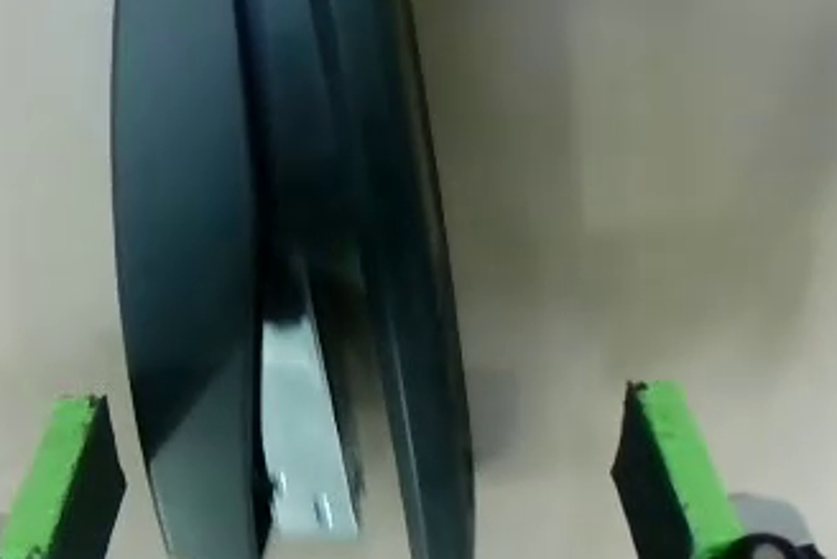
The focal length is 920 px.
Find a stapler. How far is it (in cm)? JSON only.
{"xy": [271, 144], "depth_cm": 12.3}
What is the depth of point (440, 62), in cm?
14.4
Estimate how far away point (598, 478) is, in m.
0.174
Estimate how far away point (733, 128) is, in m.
0.146
